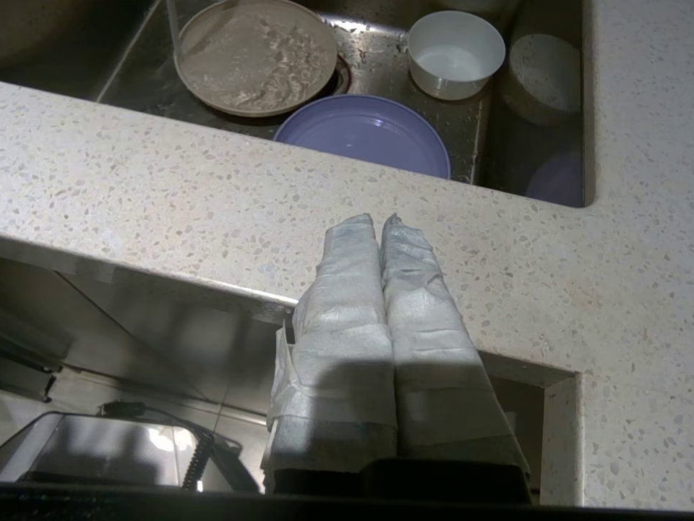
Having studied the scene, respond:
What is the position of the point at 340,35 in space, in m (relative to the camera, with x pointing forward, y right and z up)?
(0.633, -0.009, 0.305)

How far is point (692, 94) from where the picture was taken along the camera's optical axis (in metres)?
0.324

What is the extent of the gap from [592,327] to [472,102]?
1.383ft

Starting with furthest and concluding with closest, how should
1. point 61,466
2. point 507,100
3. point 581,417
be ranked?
point 61,466, point 507,100, point 581,417

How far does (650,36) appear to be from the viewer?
1.142 ft

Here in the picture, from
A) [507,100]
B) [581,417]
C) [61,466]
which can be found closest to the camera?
[581,417]

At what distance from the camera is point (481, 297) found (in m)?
0.246

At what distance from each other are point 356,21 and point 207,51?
0.674 ft

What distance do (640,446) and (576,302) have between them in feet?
0.237

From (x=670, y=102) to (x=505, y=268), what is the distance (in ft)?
0.603

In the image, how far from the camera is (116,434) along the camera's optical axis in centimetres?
74.8

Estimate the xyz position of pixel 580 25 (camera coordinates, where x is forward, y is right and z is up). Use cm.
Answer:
(35.8, 17.6, 17.7)

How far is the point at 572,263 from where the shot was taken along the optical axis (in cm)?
25.9

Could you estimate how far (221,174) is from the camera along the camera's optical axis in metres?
0.266

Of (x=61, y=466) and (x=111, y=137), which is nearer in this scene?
(x=111, y=137)

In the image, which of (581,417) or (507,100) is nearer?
(581,417)

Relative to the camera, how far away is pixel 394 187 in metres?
0.272

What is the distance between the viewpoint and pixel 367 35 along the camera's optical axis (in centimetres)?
63.6

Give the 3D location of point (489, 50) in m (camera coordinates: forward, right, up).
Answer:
(0.587, 0.177, 0.262)

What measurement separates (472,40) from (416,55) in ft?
0.239

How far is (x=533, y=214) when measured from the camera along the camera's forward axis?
271 millimetres

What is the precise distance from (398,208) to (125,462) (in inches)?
27.32

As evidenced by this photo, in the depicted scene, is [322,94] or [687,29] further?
[322,94]
